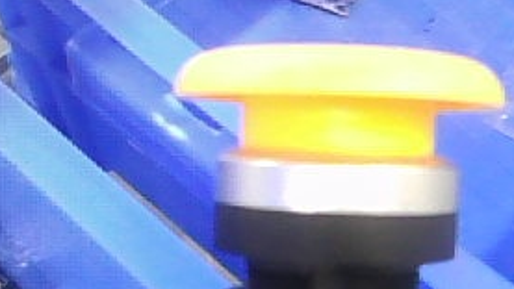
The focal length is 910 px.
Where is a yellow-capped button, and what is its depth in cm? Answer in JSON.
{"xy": [321, 100], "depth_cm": 9.7}
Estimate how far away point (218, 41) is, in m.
0.466
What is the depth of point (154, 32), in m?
0.264
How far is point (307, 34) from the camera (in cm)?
47.4
